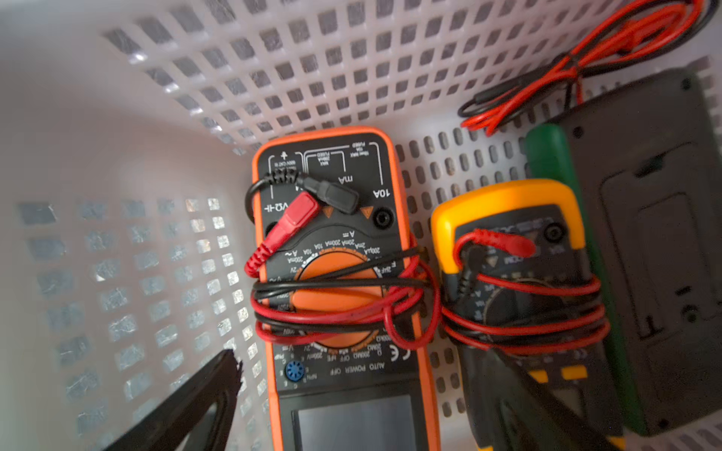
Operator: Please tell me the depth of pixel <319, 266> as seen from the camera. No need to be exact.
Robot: 118 mm
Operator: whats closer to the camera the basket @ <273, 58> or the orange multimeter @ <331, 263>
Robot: the basket
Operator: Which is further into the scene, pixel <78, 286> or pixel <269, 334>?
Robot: pixel <269, 334>
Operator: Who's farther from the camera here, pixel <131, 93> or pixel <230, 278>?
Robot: pixel <230, 278>
